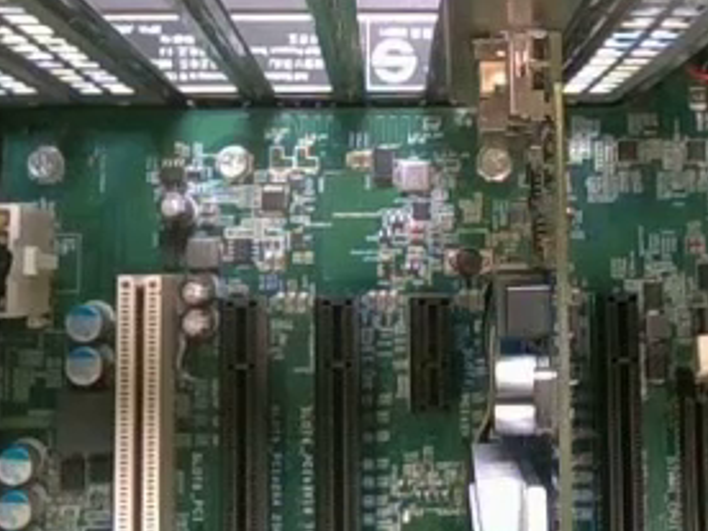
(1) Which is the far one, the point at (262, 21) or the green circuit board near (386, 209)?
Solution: Farther: the green circuit board near (386, 209)
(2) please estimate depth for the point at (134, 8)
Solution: Its depth is about 15.5 cm.
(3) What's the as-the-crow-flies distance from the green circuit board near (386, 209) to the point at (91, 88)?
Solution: Straight line: 6.8 cm.
